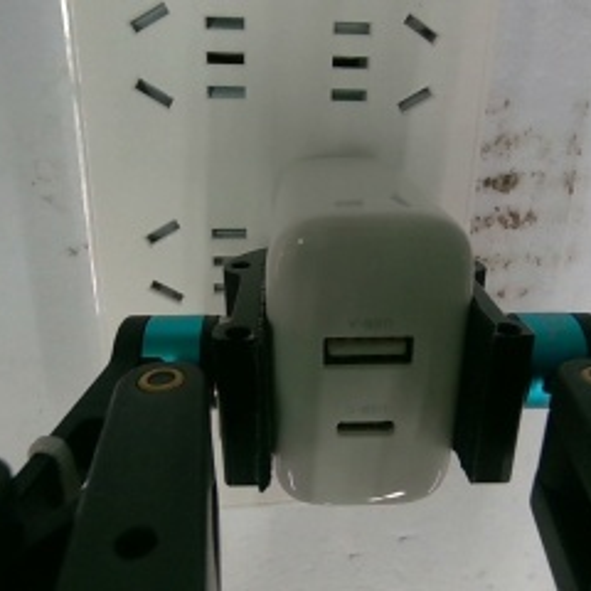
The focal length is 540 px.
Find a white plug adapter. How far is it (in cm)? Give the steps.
Position in the image: (368, 264)
Endpoints: (274, 331), (464, 331)
Size in the image = 464 - 274 = 190 px
Actual size ≈ 3.0 cm
Depth = focal length · actual size / size in the image = 540 · 3.0 / 190 = 8.5 cm
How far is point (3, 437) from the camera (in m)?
0.161
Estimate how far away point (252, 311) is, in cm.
8.7
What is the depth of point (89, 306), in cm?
15.0
